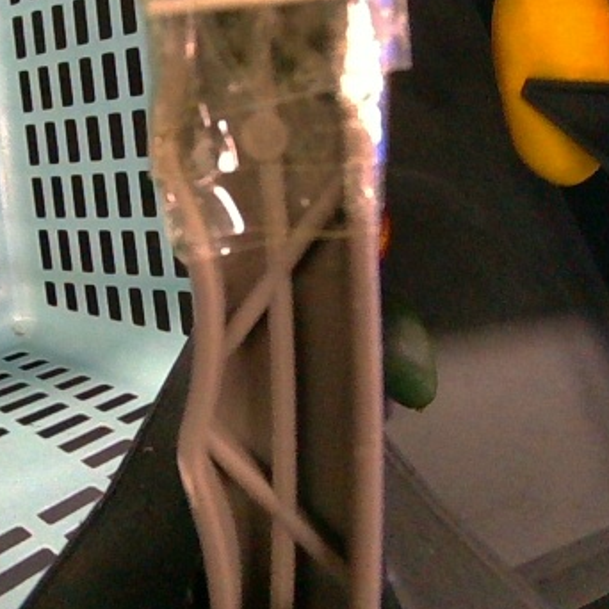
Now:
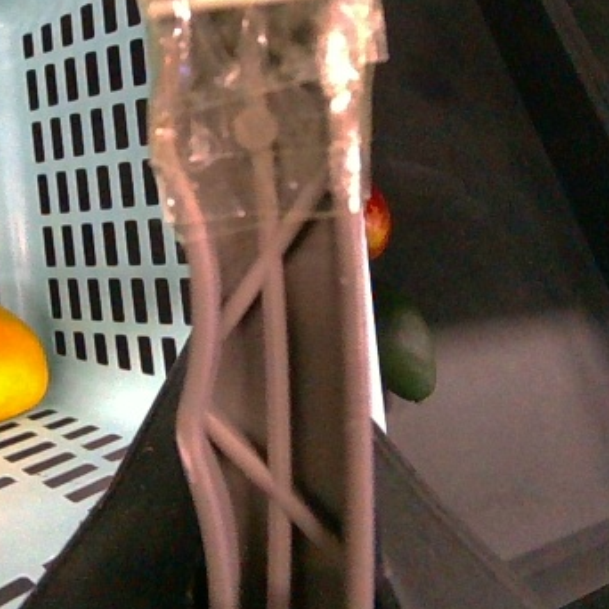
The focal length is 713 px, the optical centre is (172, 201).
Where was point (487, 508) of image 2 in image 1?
[490, 515]
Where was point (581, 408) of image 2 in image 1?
[584, 414]
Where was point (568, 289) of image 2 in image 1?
[570, 295]
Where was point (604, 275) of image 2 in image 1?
[606, 280]
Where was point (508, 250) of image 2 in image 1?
[509, 256]
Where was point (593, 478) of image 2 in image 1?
[597, 484]
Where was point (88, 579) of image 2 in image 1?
on the gripper
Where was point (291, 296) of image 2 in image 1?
moved
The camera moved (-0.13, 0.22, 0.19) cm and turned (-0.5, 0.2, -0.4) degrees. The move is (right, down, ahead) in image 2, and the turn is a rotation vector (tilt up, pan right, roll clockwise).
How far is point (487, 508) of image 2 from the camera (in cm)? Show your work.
Match in image 1: (490, 515)
Lens distortion: small
Without the rotation = (490, 515) rotated by (0.5, -0.2, 0.4) degrees = (484, 509)
Parallax in x = 484 - 487 = -3 px, too small to triangulate
Estimated depth: about 62.3 cm
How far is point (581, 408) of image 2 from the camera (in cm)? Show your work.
Match in image 1: (584, 414)
Lens distortion: small
Without the rotation = (584, 414) rotated by (0.5, -0.2, 0.4) degrees = (578, 410)
Parallax in x = 578 - 581 = -3 px, too small to triangulate
Estimated depth: about 76.1 cm
